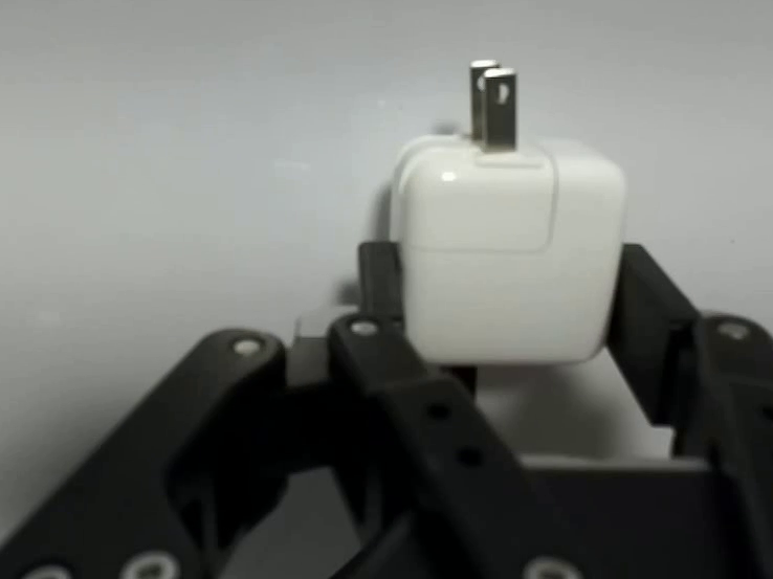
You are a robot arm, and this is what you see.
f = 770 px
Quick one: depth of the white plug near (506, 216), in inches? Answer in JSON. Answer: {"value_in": 5.9}
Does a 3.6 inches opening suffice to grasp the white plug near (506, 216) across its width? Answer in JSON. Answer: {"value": true}
